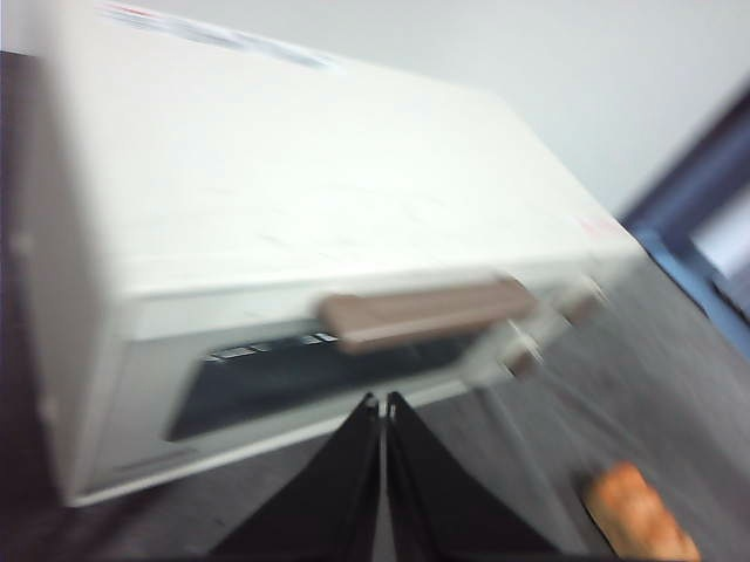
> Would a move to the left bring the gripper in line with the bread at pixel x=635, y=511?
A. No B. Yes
A
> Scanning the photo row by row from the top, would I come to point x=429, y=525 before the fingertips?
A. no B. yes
A
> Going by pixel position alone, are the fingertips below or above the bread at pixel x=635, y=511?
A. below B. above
B
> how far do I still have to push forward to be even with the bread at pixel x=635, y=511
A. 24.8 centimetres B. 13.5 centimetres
A
